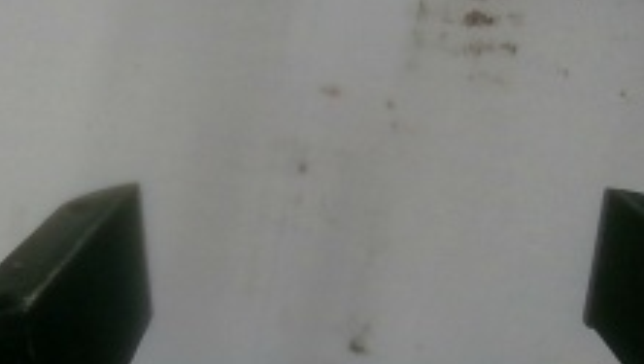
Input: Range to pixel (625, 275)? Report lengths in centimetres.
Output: Pixel (625, 275) is at a depth of 9.1 centimeters.
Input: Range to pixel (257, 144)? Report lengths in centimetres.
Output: Pixel (257, 144) is at a depth of 24.9 centimeters.
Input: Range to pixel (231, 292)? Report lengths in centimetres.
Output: Pixel (231, 292) is at a depth of 25.6 centimeters.
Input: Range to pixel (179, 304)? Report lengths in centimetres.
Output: Pixel (179, 304) is at a depth of 25.9 centimeters.
